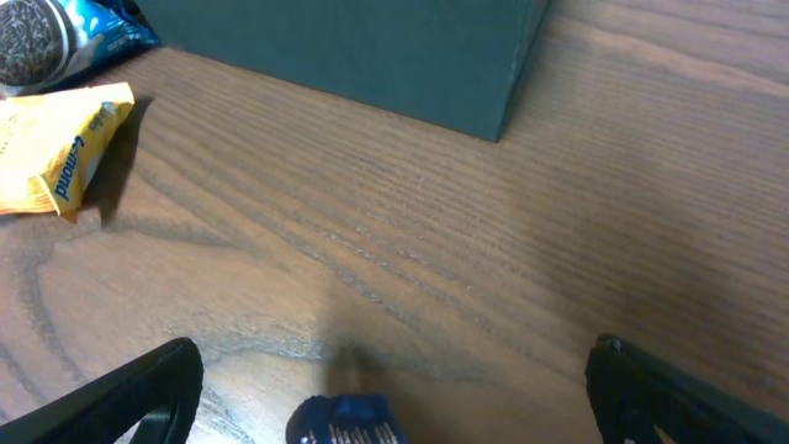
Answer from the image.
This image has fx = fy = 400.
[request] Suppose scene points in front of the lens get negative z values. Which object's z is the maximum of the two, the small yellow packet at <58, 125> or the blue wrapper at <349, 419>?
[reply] the blue wrapper
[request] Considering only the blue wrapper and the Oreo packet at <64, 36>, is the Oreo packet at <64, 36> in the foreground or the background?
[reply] the background
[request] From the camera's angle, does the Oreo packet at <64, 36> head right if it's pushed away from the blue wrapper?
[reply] no
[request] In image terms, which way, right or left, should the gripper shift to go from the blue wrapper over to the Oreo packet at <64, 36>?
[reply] left
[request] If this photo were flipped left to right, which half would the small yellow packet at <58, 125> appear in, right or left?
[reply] right
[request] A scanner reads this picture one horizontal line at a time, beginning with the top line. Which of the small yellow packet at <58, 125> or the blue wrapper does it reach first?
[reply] the small yellow packet
